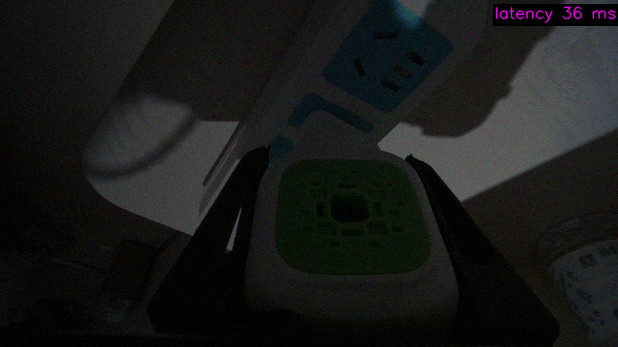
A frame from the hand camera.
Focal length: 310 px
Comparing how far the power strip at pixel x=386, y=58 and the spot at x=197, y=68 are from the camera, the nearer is the power strip at pixel x=386, y=58.
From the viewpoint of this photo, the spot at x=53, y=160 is 1215mm away.
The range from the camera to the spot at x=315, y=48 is 121mm.
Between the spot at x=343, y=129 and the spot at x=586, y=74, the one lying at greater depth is the spot at x=586, y=74.
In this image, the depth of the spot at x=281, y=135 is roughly 151mm.
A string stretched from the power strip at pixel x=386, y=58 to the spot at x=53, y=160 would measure 1505mm.
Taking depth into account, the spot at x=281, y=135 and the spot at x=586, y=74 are 155mm apart.
